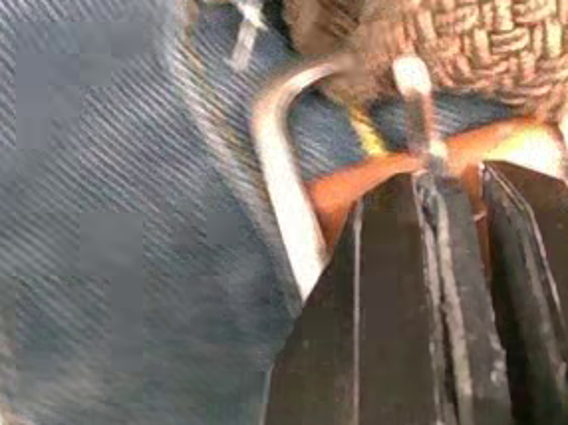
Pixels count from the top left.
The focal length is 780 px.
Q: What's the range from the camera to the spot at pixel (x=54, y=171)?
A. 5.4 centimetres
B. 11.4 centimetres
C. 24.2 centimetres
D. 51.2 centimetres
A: B
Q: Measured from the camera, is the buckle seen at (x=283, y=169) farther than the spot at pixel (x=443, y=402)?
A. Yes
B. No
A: A
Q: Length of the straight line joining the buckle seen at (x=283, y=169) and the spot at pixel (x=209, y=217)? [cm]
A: 1.4 centimetres
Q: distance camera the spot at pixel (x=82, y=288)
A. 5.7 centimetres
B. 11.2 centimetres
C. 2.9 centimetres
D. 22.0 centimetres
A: B
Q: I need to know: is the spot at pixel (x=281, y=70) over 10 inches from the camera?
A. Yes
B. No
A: B
